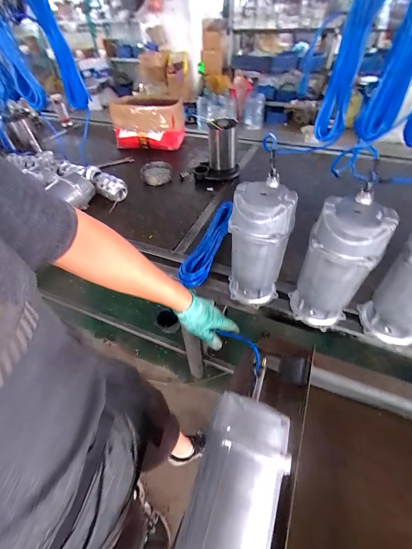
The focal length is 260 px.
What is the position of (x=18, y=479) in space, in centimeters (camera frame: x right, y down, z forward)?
(-15.3, 16.7, 20.8)

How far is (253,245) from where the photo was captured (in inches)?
21.08

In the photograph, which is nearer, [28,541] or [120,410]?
[28,541]

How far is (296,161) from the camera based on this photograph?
4.119ft

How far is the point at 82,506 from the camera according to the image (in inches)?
11.60

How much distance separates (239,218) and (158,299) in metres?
0.231

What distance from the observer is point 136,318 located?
1562 mm

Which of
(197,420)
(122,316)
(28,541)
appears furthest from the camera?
(122,316)

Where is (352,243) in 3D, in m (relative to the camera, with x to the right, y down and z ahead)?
(0.254, -0.055, 0.444)

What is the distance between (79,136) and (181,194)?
4.046 ft

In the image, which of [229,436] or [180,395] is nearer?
[229,436]

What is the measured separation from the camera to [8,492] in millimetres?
201

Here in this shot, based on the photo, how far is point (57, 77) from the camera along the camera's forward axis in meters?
1.687

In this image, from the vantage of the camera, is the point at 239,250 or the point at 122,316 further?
the point at 122,316

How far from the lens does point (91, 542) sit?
0.314 meters

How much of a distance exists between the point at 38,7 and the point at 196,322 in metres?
1.055

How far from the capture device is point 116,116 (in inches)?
54.79

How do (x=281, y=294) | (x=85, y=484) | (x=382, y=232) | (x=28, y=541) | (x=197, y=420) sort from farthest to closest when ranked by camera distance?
(x=197, y=420)
(x=281, y=294)
(x=382, y=232)
(x=85, y=484)
(x=28, y=541)

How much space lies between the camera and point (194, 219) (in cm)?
99.0

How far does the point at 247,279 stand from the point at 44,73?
206.3 centimetres

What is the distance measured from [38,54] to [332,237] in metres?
2.201

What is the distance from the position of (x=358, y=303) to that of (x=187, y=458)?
0.936 m

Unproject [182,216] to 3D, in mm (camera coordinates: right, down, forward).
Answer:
(-96, -232, 1033)
